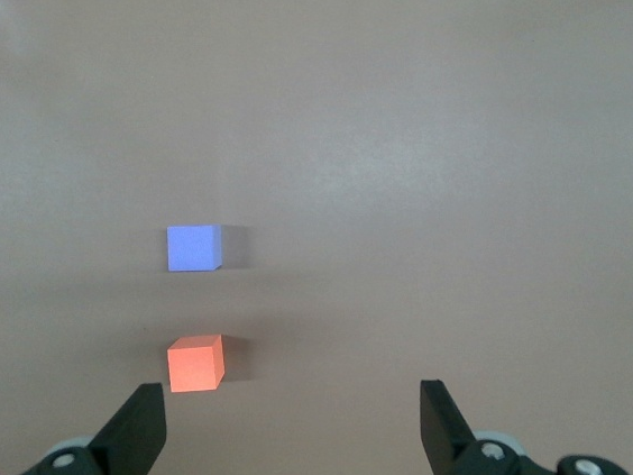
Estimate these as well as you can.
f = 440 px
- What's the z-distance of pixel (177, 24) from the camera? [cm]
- About 62.2 cm
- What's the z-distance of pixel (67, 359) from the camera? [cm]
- About 65.4 cm
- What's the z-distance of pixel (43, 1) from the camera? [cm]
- About 61.8 cm
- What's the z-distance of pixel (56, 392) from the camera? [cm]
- About 65.8 cm
